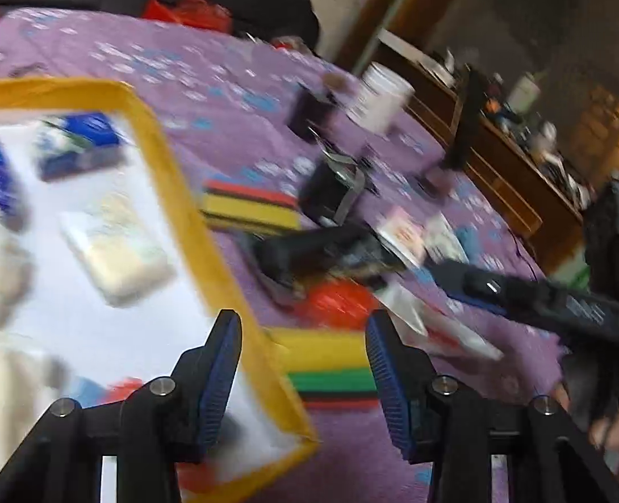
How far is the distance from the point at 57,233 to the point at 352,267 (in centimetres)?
21.1

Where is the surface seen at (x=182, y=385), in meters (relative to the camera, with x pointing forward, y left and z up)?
(0.079, 0.031, -0.034)

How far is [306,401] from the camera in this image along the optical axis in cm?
18.5

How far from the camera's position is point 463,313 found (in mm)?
342

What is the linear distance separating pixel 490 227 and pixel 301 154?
37.3 cm

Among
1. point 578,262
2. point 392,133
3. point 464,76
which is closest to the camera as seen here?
point 464,76

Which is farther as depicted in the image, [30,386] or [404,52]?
[404,52]

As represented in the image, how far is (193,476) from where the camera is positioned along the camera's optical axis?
0.136m

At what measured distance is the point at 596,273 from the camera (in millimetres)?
173

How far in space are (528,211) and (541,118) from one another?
37.7 centimetres

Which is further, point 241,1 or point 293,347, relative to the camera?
point 241,1

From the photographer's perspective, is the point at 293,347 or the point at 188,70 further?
the point at 188,70

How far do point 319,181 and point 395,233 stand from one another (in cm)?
9.0

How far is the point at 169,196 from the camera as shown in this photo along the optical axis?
0.223m

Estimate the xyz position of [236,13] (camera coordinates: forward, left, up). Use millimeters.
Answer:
(1231, 315, 1025)

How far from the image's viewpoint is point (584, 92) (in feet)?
2.892

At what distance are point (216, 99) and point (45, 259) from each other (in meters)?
0.316

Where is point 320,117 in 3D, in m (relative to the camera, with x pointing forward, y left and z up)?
(0.412, -0.013, 0.166)

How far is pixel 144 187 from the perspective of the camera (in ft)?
0.798

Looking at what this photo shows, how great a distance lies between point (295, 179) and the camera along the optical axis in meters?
0.358

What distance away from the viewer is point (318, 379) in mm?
185

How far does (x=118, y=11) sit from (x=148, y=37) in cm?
85.2

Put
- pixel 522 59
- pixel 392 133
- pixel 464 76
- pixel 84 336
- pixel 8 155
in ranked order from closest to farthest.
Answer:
1. pixel 84 336
2. pixel 8 155
3. pixel 464 76
4. pixel 392 133
5. pixel 522 59
